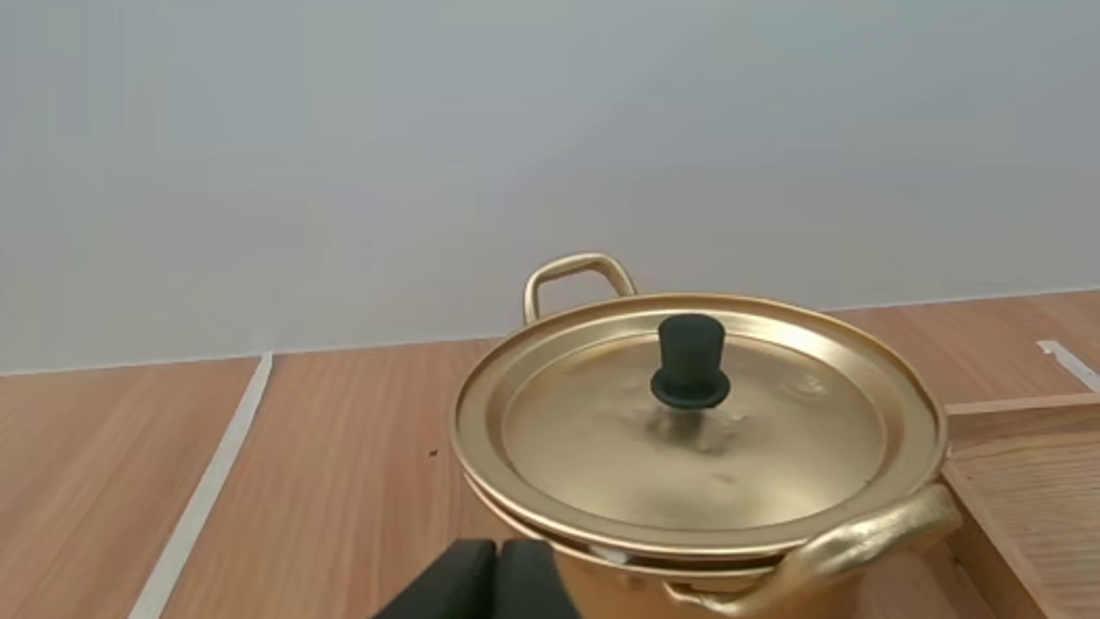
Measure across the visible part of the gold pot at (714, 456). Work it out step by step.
Physical span ≈ 19.0 cm
Edge pixels: (553, 263), (847, 614)
Span in pixels = √((847 − 553)² + (614 − 263)²) = 458 px
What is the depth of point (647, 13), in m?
0.410
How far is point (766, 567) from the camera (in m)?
0.218
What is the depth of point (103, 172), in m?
0.429
